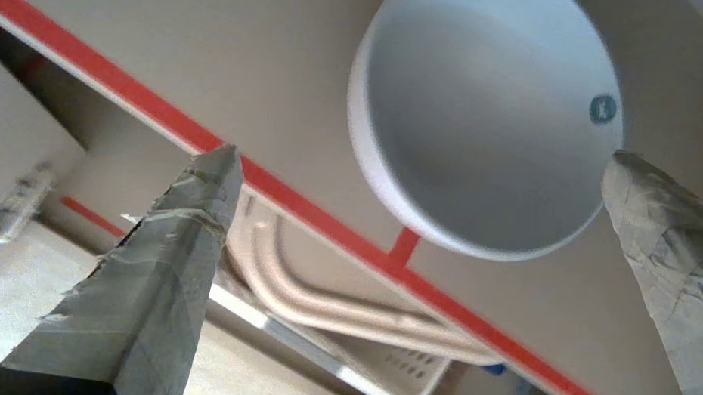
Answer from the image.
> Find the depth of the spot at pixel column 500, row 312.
24.0 centimeters
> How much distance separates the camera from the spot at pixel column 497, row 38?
20.9 centimeters
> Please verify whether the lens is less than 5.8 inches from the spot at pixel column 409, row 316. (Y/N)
N
